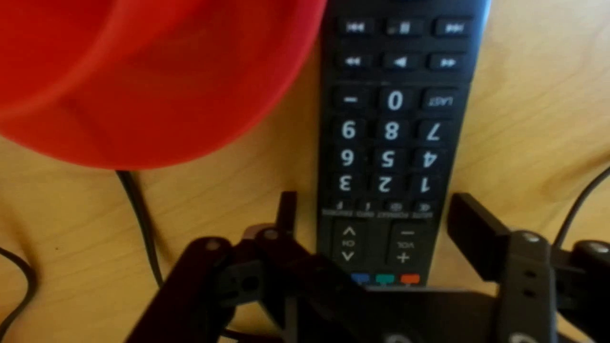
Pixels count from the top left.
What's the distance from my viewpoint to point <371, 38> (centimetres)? 11.5 centimetres.
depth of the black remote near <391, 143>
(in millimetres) 131 millimetres.
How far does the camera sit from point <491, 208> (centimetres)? 16.8 centimetres.
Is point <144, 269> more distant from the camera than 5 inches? Yes.
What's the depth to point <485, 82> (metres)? 0.143 metres.
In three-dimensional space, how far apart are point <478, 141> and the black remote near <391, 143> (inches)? 2.0 inches.
